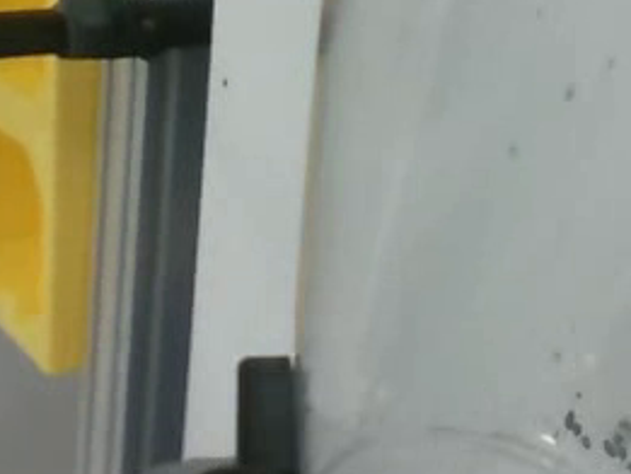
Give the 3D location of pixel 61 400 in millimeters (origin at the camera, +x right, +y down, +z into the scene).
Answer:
(-212, 136, 1223)

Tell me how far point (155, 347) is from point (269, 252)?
0.751 ft

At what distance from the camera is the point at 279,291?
2.018 feet

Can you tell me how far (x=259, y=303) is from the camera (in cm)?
63.2

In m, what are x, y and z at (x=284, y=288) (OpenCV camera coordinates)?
(-0.013, 0.022, 0.613)

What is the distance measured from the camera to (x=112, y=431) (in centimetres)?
84.9

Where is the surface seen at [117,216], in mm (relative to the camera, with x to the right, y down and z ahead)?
(-112, -11, 819)

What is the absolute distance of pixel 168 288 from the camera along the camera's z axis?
821 mm

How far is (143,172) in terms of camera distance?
0.797 metres

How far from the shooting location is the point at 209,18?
0.699 m

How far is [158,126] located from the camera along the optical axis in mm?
791

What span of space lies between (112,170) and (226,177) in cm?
19.7

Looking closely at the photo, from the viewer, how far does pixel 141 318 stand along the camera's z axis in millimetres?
822

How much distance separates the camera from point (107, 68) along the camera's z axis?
0.813 meters
